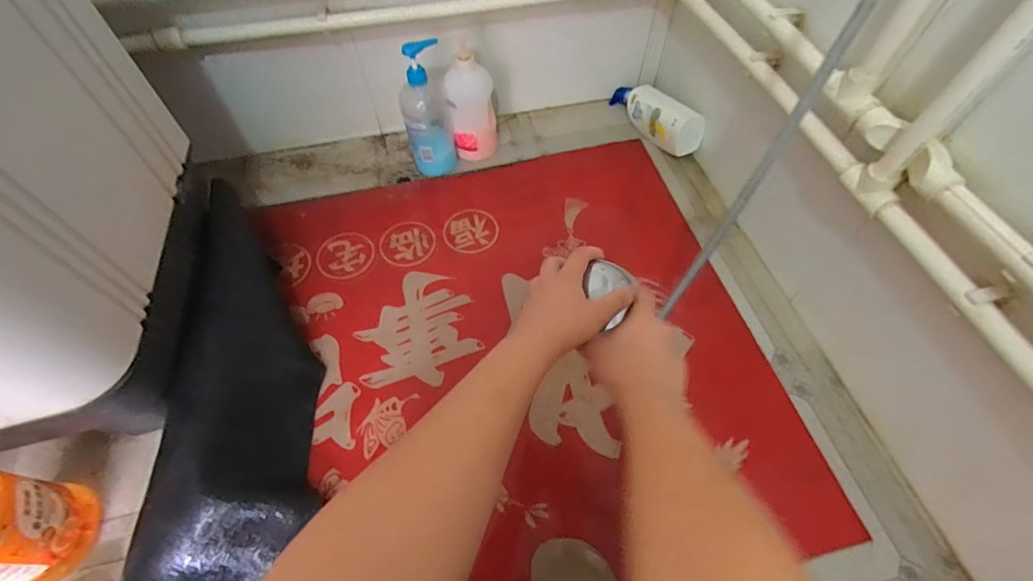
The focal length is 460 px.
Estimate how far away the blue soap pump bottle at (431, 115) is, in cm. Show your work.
Edges: (412, 41), (436, 177)
Actual span ≈ 26.9 cm
Apparent span = √((436 − 412)² + (177 − 41)²) = 138 px
Distance = focal length × actual span / apparent span = 460 × 26.9 / 138 = 89.7 cm
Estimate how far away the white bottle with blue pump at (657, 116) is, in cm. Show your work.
Edges: (614, 92), (701, 143)
Actual span ≈ 22.4 cm
Apparent span = √((701 − 614)² + (143 − 92)²) = 101 px
Distance = focal length × actual span / apparent span = 460 × 22.4 / 101 = 102.0 cm
